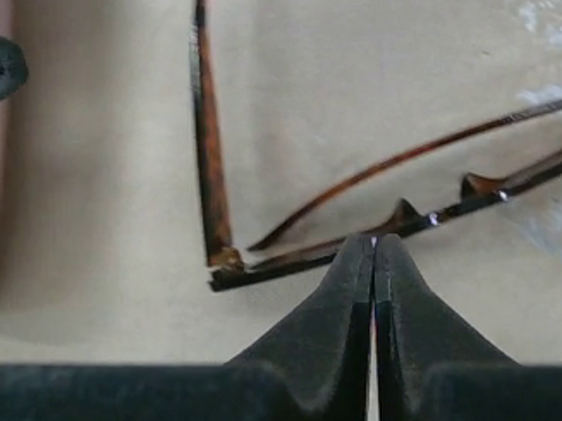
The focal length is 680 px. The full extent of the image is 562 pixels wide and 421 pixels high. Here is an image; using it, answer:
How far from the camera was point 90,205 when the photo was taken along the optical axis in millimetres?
269

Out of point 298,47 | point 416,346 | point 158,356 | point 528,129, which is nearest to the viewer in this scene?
point 416,346

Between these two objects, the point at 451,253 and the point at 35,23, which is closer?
the point at 451,253

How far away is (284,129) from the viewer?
0.244m

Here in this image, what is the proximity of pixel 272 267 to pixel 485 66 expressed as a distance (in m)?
0.101

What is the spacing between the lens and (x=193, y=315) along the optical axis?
0.257 m

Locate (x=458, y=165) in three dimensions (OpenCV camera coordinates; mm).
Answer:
(60, -15, 225)

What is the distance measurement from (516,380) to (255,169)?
0.217m

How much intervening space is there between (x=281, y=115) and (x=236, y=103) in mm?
18

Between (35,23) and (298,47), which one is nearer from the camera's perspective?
(298,47)

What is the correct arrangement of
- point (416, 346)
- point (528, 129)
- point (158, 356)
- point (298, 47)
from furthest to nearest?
point (158, 356)
point (298, 47)
point (528, 129)
point (416, 346)

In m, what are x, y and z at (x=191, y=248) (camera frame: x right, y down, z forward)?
(-0.032, 0.014, 0.257)

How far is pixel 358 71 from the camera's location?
235 mm

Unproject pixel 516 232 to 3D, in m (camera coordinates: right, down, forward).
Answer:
(0.079, 0.008, 0.220)

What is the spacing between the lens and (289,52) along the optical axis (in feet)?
0.795

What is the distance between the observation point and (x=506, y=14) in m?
0.218

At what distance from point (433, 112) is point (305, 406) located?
196 mm

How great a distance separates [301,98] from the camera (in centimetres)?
24.2

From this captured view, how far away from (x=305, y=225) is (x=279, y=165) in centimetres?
2.4

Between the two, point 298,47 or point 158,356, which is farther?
point 158,356

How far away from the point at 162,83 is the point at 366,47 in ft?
0.257

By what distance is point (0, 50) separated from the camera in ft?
0.584

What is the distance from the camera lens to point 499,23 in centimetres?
21.9
